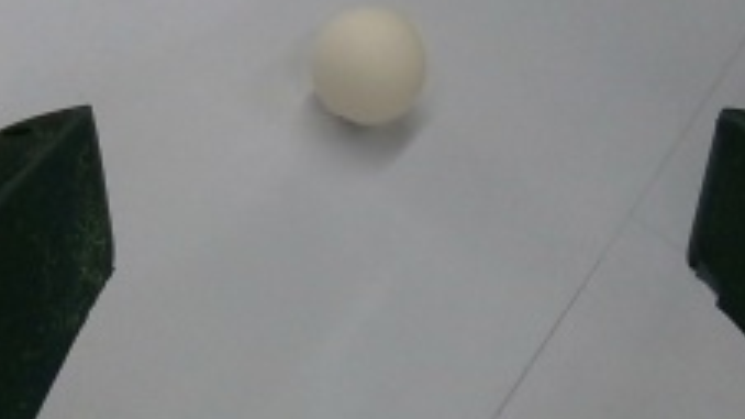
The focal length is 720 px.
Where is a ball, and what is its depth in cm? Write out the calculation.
Position in the image: (367, 64)
Edge pixels: (367, 8), (367, 127)
Apparent size = 127 - 8 = 119 px
Real size ≈ 3.9 cm
Depth = focal length · real size / apparent size = 720 · 3.9 / 119 = 23.6 cm
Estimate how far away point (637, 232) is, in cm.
25.5
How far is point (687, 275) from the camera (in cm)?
24.8
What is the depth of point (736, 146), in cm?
9.1
